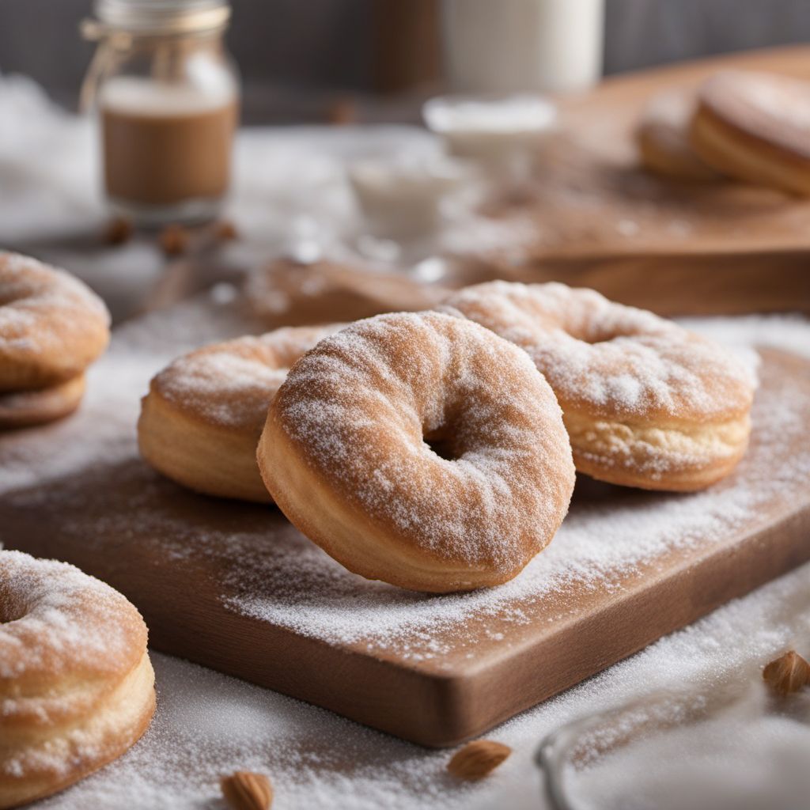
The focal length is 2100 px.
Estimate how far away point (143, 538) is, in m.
0.623
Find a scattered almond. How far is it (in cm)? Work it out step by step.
Location: (478, 759)
Edge pixels: (448, 770), (509, 747)
Apparent size = √((509 - 448)² + (770 - 747)²) = 65 px
Physical size ≈ 1.6 cm
Distance = focal length · physical size / apparent size = 2100 · 1.6 / 65 = 51.7 cm
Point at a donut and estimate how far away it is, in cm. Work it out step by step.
Location: (419, 452)
Edge pixels: (271, 404), (568, 501)
Apparent size = √((568 - 271)² + (501 - 404)²) = 312 px
Physical size ≈ 8.6 cm
Distance = focal length · physical size / apparent size = 2100 · 8.6 / 312 = 57.9 cm
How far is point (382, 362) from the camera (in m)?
0.588
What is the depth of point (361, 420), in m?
0.572
